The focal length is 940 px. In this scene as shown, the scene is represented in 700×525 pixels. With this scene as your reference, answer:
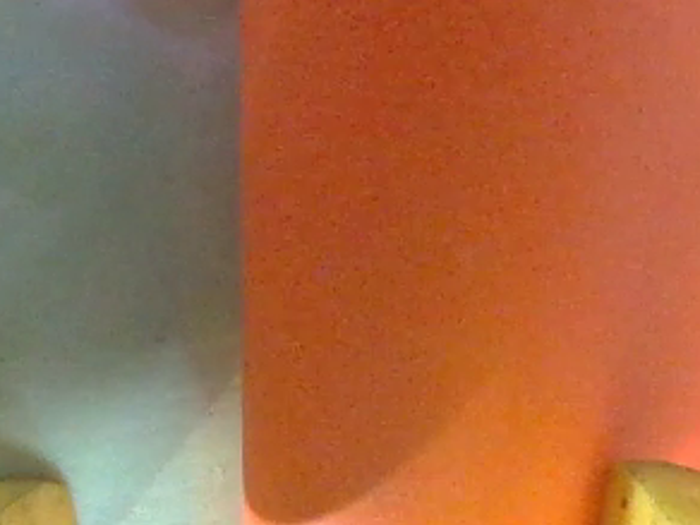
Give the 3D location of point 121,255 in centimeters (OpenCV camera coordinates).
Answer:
(-2.0, -0.1, 8.0)

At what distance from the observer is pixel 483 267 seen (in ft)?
0.293

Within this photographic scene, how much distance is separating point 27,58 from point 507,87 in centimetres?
4.0

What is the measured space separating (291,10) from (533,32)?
0.021 meters

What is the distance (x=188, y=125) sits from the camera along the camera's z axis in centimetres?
7.6

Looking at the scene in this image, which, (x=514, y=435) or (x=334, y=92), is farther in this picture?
(x=514, y=435)

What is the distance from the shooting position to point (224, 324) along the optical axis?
3.45 inches

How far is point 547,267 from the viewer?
0.092 metres

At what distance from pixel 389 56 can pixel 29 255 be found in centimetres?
3.4

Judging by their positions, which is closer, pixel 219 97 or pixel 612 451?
pixel 219 97

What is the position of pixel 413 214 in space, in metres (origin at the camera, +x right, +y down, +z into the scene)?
(0.006, -0.004, 0.084)

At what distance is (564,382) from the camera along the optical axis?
0.326ft

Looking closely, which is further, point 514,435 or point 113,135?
point 514,435

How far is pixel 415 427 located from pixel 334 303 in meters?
0.017

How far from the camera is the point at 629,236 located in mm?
94

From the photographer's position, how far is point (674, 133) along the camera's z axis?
0.090 m

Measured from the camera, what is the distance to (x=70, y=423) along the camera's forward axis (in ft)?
0.286

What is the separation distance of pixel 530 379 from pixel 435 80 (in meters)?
0.035

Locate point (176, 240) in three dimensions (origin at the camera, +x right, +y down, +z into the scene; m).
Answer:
(-0.015, -0.002, 0.081)

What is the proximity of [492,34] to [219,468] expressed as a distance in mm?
50

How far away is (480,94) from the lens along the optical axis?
0.264 ft
